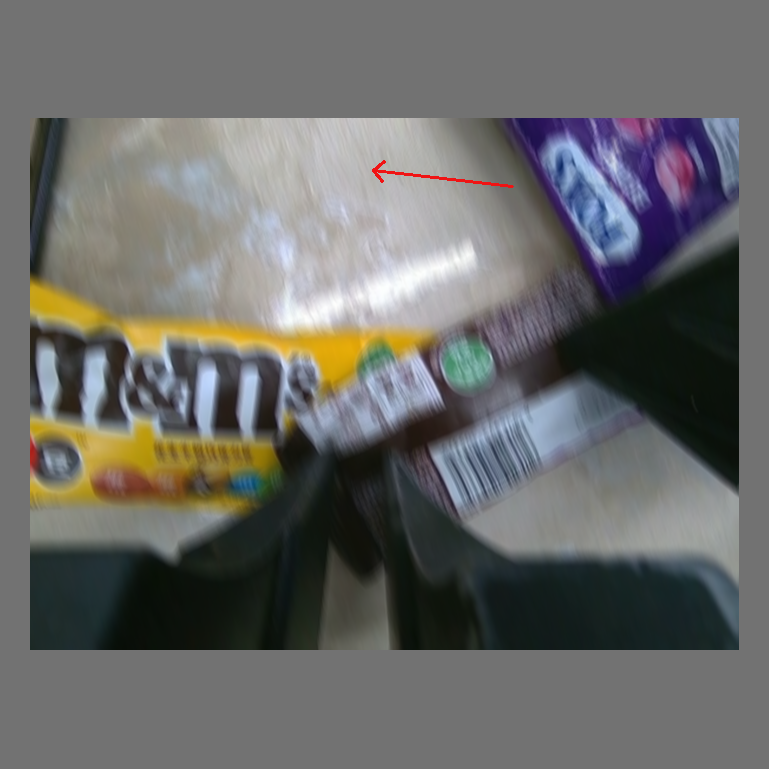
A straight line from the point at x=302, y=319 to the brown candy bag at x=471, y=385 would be 5.9 centimetres long.
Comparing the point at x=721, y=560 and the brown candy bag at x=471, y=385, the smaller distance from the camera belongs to the brown candy bag at x=471, y=385.
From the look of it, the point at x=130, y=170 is 14.7 centimetres from the camera.
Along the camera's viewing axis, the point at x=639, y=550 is 16.8 centimetres out.
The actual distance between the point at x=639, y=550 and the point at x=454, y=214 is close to 13.9 centimetres.
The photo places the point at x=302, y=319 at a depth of 15.3 centimetres.
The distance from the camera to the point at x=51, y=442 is 12.3 centimetres.
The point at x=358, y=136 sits 15.5 centimetres from the camera.
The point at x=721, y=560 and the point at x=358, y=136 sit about 20.4 centimetres from each other.
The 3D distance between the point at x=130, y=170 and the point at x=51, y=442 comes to 8.8 centimetres.
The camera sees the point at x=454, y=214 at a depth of 15.9 centimetres.
